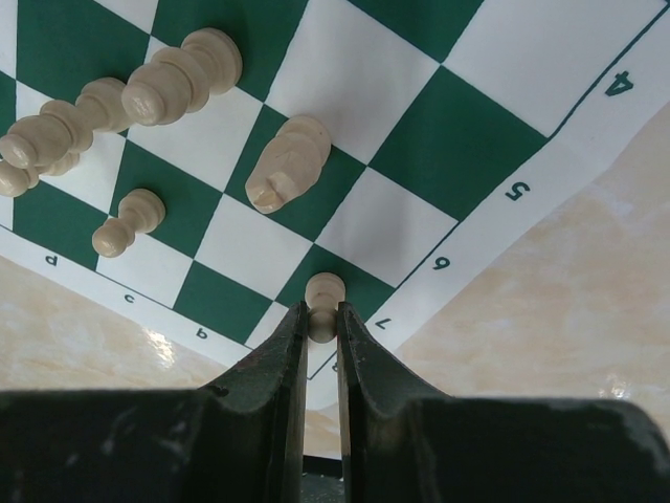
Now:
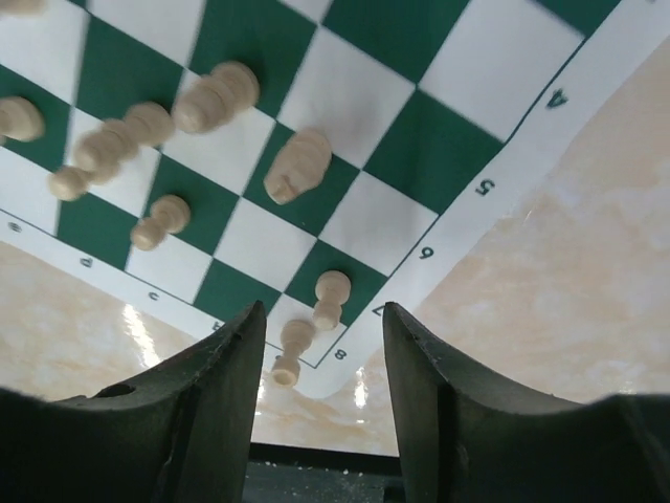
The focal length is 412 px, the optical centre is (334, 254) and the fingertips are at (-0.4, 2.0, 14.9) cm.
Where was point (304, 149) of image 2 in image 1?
[296, 143]
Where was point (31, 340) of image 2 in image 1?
[2, 338]
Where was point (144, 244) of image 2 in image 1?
[107, 250]
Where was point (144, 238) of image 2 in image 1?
[107, 243]
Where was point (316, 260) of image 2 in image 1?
[312, 266]
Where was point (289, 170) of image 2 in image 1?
[275, 171]
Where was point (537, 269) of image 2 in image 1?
[571, 285]
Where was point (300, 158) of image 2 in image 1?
[291, 156]
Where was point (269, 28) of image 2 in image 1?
out of view
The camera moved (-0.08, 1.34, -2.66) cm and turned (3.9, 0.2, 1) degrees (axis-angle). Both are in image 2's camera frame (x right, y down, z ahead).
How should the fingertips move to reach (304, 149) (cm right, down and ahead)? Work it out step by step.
Match in image 1: (296, 143)
Lens distortion: small
Without the rotation = (296, 143) rotated by (-3.9, -0.2, -1) degrees = (293, 173)
Disparity in y = 173 − 149 = 24 px
Pixels from centre = 173 − 254 = -81 px
Depth = (focal length × move down − pixels from centre × move ahead) / disparity = (412 × 1.34 − (-81) × (-2.66)) / 24 = (552.08 − 215.46) / 24 = 336.62 / 24 = 14.0 cm
Right of the camera = (x − centre x) × depth / focal length = (304 − 334) × 14.0 / 412 = -1.0 cm
Down from the camera = (y − centre y) × depth / focal length = (149 − 254) × 14.0 / 412 = -3.6 cm
From the fingertips = (right, down, depth) − fingertips = (-1.0, -3.6, 14.0) − (-0.4, 2.0, 14.9) = (-0.6, -5.6, -0.9) cm
Is that point where the fingertips would close? no
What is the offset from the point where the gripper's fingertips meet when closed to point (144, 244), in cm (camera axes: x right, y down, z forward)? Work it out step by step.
Match in image 1: (107, 250)
Lens distortion: small
Without the rotation = (107, 250) rotated by (-3.9, -0.2, -1) degrees = (105, 282)
Disparity in x = 105 − 144 = -39 px
Pixels from centre = 105 − 334 = -229 px
Depth = (focal length × move right − pixels from centre × move ahead) / disparity = (412 × (-0.08) − (-229) × (-2.66)) / (-39) = (-32.96 − 609.14) / (-39) = -642.1 / (-39) = 16.5 cm
Right of the camera = (x − centre x) × depth / focal length = (144 − 334) × 16.5 / 412 = -7.6 cm
Down from the camera = (y − centre y) × depth / focal length = (244 − 254) × 16.5 / 412 = -0.4 cm
From the fingertips = (right, down, depth) − fingertips = (-7.6, -0.4, 16.5) − (-0.4, 2.0, 14.9) = (-7.2, -2.4, 1.6) cm
Is that point where the fingertips would close? no
